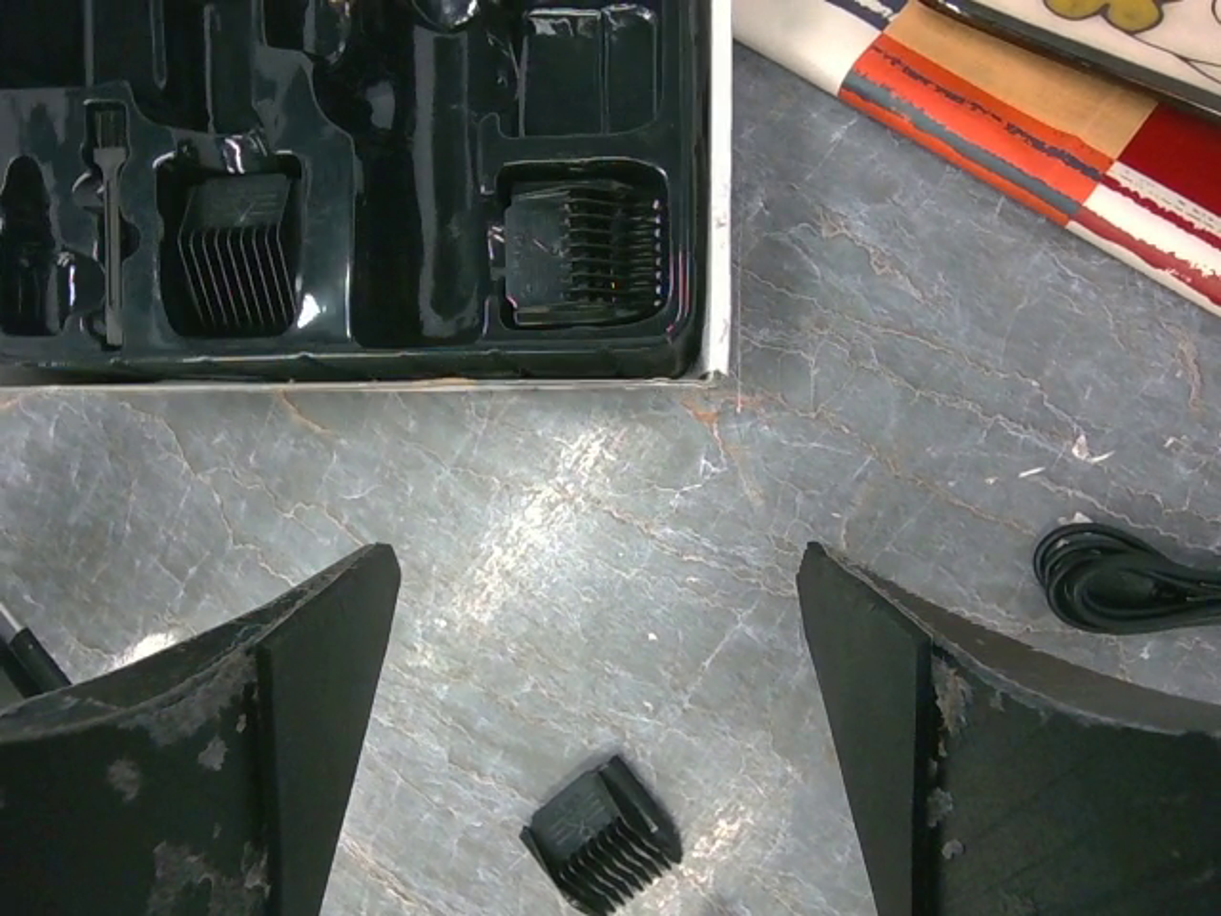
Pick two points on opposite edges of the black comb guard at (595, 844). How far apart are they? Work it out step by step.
True size: about 4.9 cm
Opposite edges: (551, 879), (654, 799)
Size in pixels = sqrt((654 - 551)^2 + (879 - 799)^2) = 130 px
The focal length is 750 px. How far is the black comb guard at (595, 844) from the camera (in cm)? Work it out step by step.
Depth = focal length * true size / size in pixels = 750 * 4.9 / 130 = 28.3 cm
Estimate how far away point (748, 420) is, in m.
0.283
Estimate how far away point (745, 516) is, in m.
0.281
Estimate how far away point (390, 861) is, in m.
0.312
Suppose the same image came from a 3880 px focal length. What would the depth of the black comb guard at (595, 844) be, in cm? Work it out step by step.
Depth = focal length * true size / size in pixels = 3880 * 4.9 / 130 = 146.2 cm
